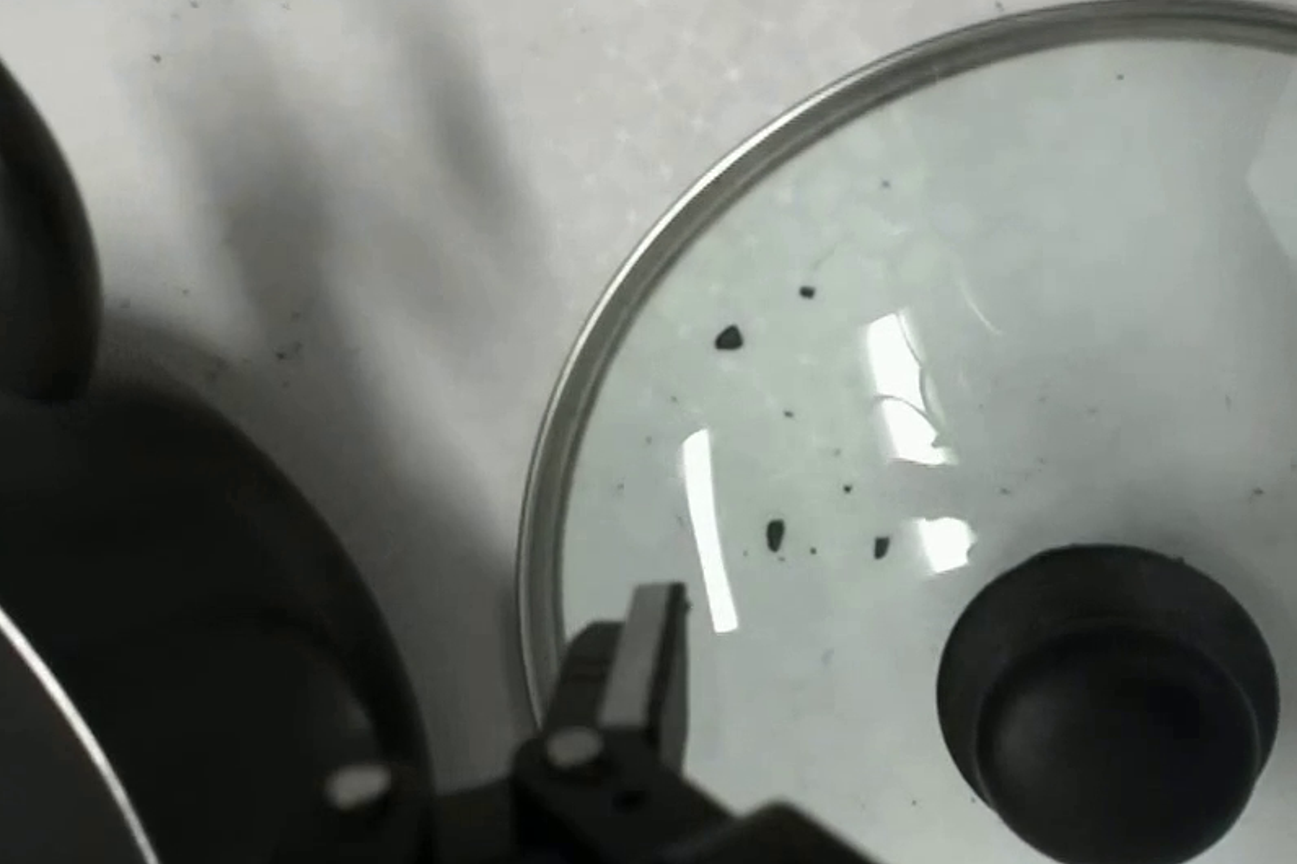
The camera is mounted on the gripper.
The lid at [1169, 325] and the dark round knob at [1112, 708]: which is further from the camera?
The lid
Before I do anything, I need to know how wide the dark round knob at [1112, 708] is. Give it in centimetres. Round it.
Approximately 6 centimetres
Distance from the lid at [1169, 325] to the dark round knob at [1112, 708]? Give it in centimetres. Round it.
Approximately 8 centimetres
